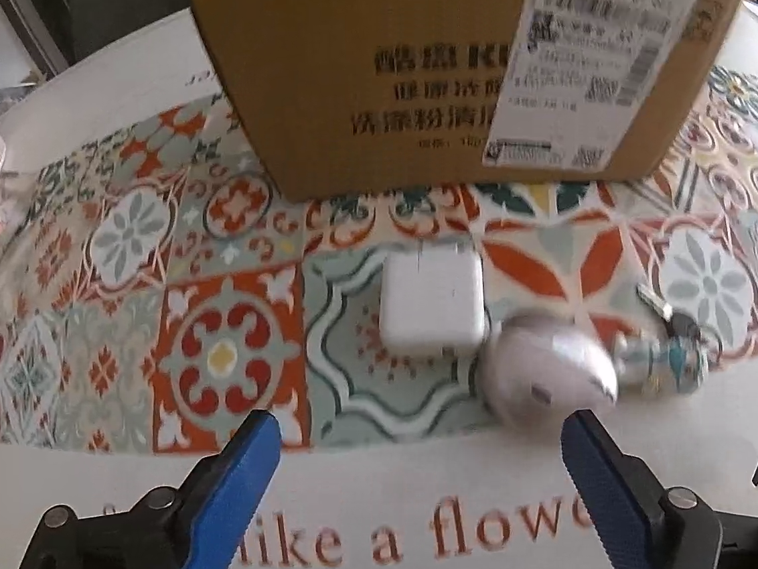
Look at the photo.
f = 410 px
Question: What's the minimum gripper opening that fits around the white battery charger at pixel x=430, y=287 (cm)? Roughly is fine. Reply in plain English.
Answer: The width of the white battery charger at pixel x=430, y=287 is 4 centimetres.

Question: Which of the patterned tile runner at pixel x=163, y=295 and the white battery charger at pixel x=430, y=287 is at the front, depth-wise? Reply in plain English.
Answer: Between the patterned tile runner at pixel x=163, y=295 and the white battery charger at pixel x=430, y=287, the one closer to the camera is the white battery charger.

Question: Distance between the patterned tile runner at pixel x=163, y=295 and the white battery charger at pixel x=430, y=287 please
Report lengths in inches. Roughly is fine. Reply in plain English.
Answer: The estimated distance from the white battery charger at pixel x=430, y=287 to the patterned tile runner at pixel x=163, y=295 is 6 inches.

